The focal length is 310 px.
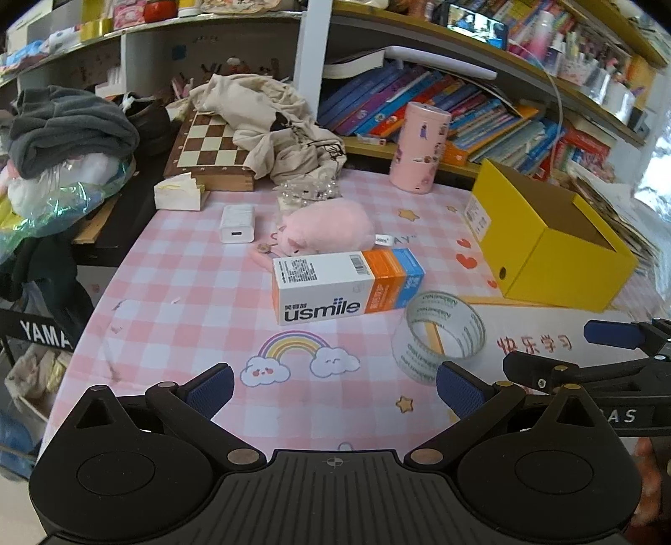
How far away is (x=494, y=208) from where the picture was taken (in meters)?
0.425

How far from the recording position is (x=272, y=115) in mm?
435

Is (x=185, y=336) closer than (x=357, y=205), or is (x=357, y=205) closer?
(x=185, y=336)

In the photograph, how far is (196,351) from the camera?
265 millimetres

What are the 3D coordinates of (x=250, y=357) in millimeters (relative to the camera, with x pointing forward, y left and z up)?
(271, 78, -61)

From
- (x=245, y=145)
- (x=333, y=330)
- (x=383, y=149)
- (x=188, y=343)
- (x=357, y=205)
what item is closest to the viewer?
(x=188, y=343)

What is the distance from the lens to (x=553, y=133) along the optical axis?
607mm

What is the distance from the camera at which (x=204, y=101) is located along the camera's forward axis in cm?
41.0

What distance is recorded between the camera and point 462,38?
41.9cm

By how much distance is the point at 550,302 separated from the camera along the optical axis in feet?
1.270

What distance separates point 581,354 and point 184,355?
0.486 meters

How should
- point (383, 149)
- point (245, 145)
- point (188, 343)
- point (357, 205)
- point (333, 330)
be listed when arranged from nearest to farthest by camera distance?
point (188, 343) < point (333, 330) < point (357, 205) < point (245, 145) < point (383, 149)

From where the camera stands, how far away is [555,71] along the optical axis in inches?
17.15

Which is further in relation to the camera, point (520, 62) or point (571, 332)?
point (520, 62)

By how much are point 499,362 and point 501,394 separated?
26.2 cm

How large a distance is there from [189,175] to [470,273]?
1.403 feet

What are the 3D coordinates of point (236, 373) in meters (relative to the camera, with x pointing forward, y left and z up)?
(0.258, 0.087, -0.073)

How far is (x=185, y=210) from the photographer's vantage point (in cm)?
42.1

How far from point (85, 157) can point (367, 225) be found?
15.61 inches

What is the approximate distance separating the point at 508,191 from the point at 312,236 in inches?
11.46

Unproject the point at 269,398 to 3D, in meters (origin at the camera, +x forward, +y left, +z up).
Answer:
(0.247, 0.056, -0.091)

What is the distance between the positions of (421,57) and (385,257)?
1.369 ft
